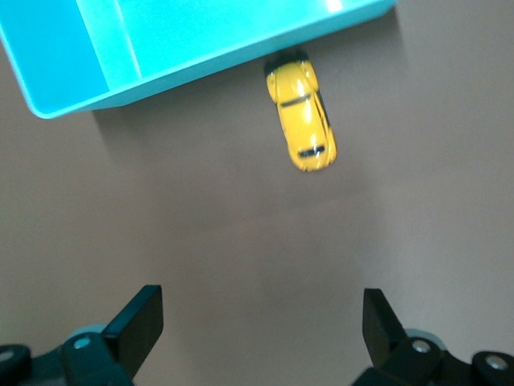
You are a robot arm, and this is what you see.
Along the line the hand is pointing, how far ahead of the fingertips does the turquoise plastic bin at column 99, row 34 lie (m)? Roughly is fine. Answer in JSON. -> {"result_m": 0.20}
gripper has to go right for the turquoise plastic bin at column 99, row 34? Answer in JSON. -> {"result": false}
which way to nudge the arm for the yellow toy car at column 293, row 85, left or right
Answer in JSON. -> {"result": "right"}
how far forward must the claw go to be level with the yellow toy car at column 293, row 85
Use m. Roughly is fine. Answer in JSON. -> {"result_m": 0.16}
